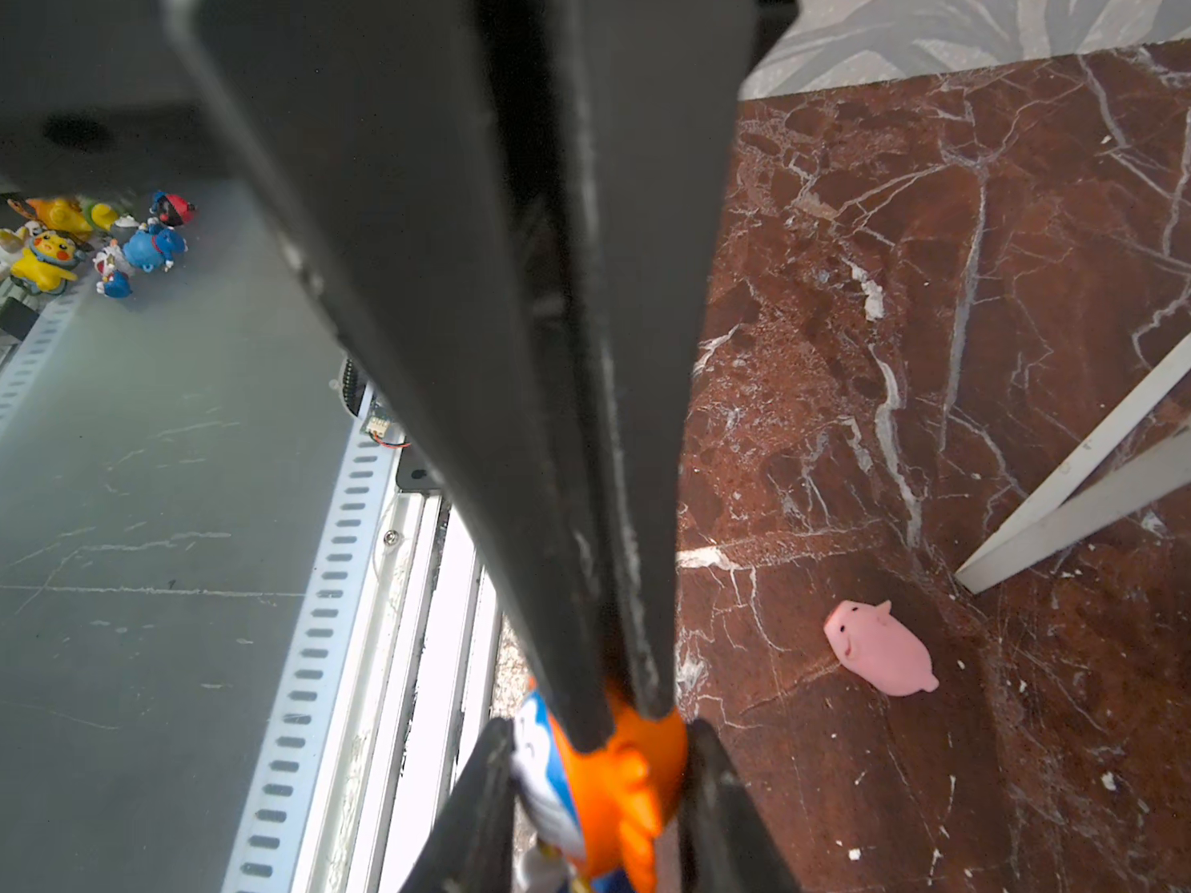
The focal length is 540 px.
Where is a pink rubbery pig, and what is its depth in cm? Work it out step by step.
Location: (879, 651)
Opposite edges: (855, 672), (908, 630)
Size in pixels = √((908 − 855)² + (672 − 630)²) = 68 px
True size ≈ 3.1 cm
Depth = focal length × true size ÷ size in pixels = 540 × 3.1 ÷ 68 = 24.6 cm
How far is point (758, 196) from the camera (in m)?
0.43
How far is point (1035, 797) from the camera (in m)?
0.24
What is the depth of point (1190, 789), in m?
0.23
